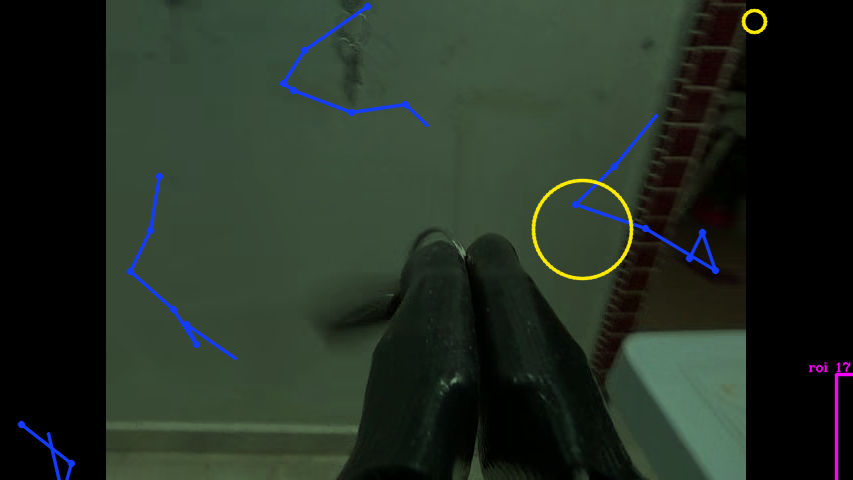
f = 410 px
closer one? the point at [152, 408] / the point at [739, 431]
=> the point at [739, 431]
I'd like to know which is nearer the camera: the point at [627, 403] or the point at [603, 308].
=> the point at [627, 403]
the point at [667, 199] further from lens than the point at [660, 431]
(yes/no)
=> yes
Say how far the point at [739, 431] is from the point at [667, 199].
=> 47.3 cm
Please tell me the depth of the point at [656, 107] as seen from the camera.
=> 58.2 cm
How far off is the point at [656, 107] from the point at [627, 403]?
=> 47.9 cm
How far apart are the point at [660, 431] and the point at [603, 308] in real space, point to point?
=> 54.8 cm
